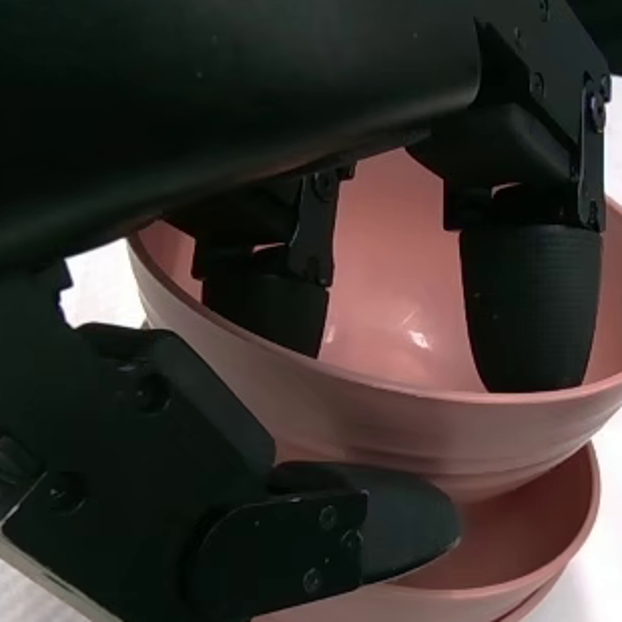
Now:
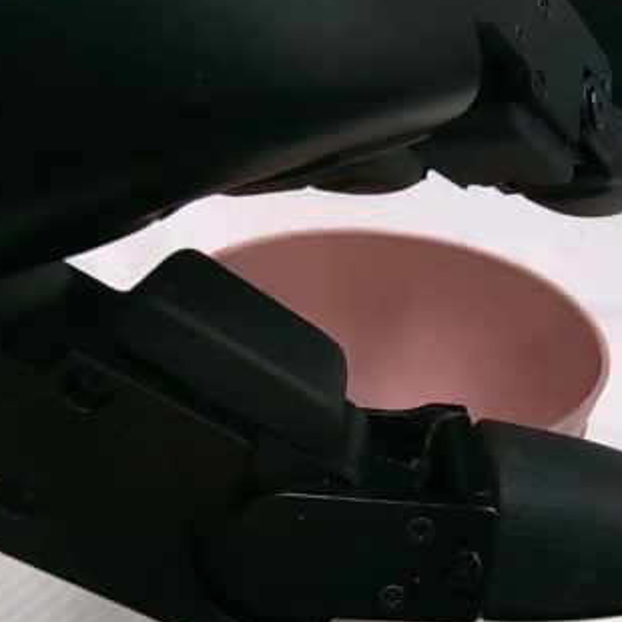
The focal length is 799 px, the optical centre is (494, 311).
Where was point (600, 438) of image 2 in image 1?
hidden
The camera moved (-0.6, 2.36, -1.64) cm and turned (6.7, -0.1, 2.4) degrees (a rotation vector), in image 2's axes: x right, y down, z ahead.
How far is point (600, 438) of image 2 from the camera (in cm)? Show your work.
In image 1: hidden, so can't triangulate
Depth by eye: about 32.5 cm
